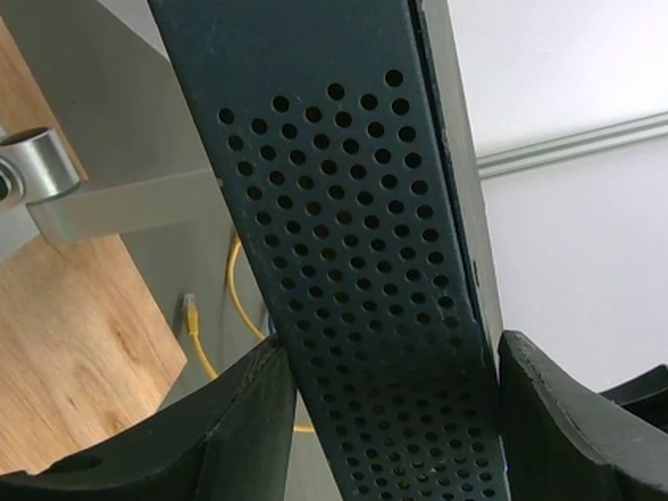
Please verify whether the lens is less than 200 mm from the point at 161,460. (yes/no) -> yes
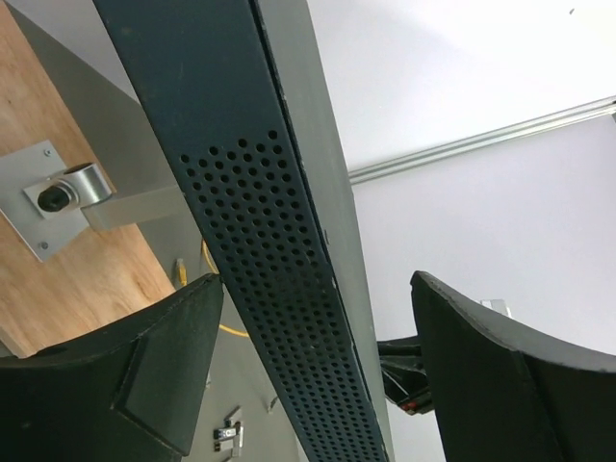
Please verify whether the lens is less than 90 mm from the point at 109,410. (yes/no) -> yes
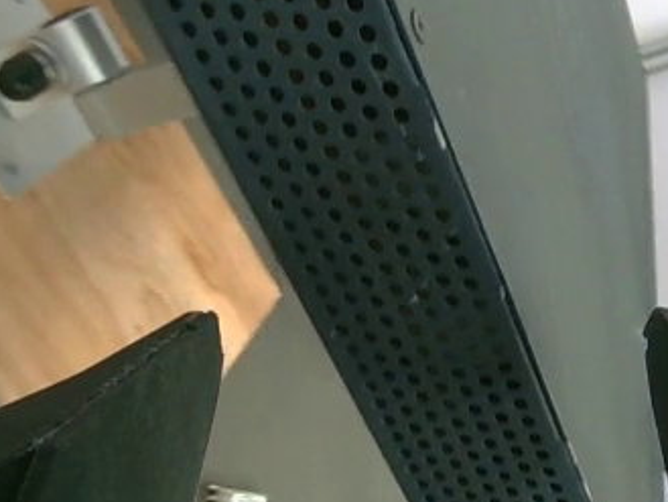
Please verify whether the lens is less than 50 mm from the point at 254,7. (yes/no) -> no
